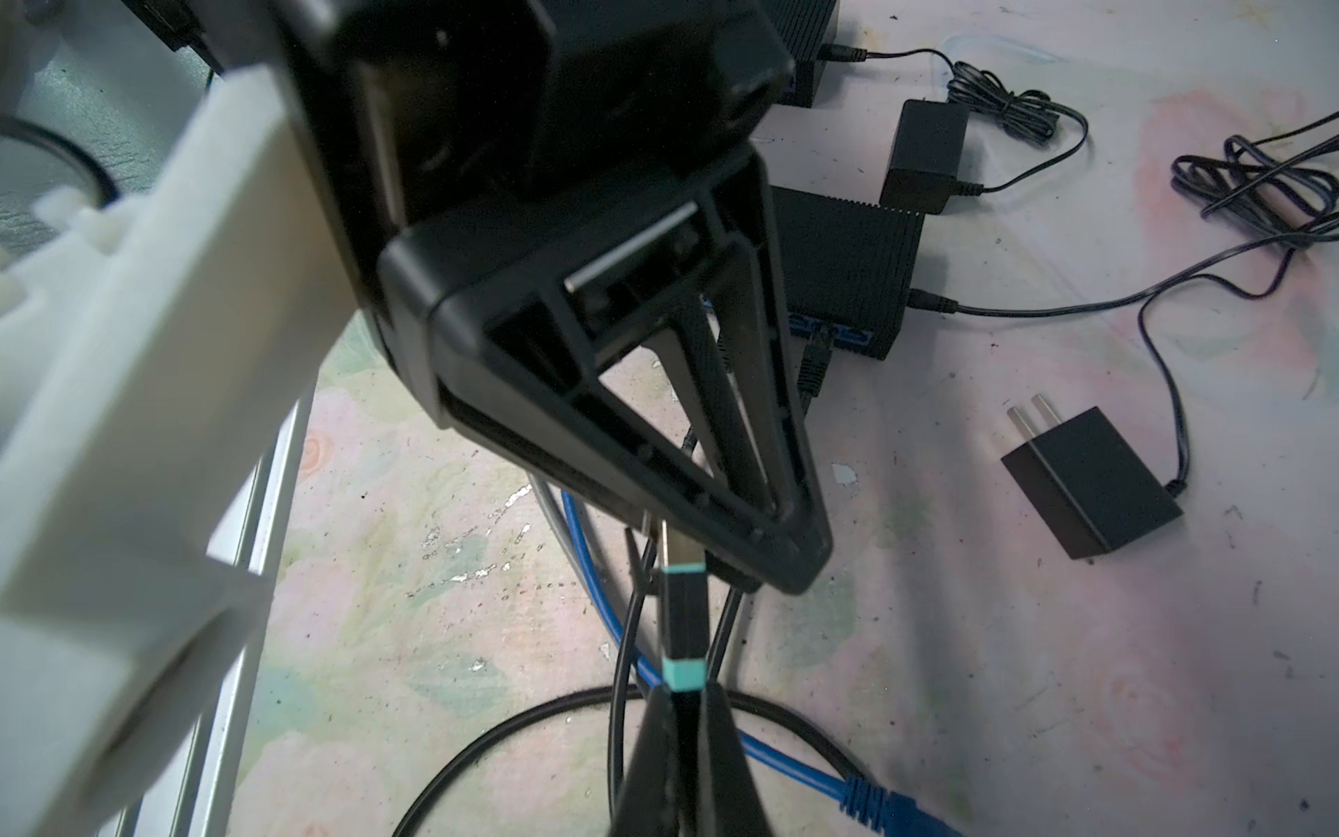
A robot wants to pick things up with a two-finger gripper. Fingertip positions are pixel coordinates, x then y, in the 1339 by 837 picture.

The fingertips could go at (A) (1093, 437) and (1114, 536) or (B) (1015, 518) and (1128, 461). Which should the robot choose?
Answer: B

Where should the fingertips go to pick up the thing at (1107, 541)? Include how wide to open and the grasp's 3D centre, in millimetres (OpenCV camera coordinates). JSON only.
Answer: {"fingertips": [[1020, 425], [1133, 555]], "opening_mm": 65, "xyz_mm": [174, 20, 209]}

